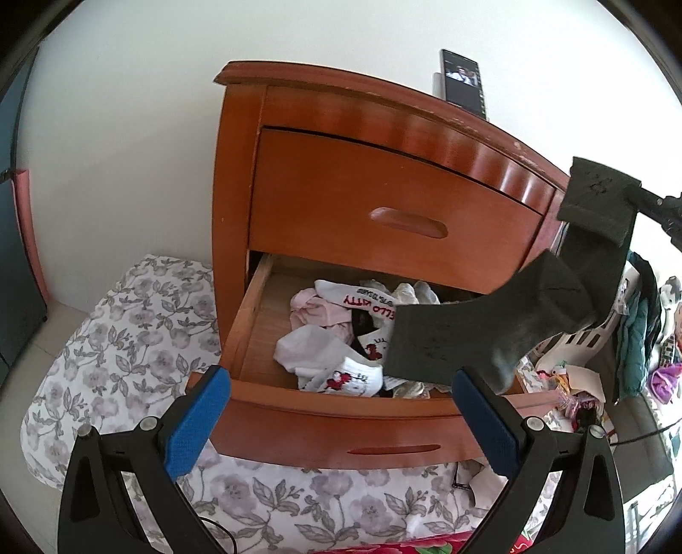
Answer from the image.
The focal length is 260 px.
how far is the point at x=220, y=95 from the point at x=374, y=202 in real life -> approximately 52.2cm
how far is the point at x=240, y=92 from the point at x=417, y=475 in real life -> approximately 60.1cm
how far is the point at x=458, y=457 from the point at x=310, y=160 in real life -> approximately 39.0cm
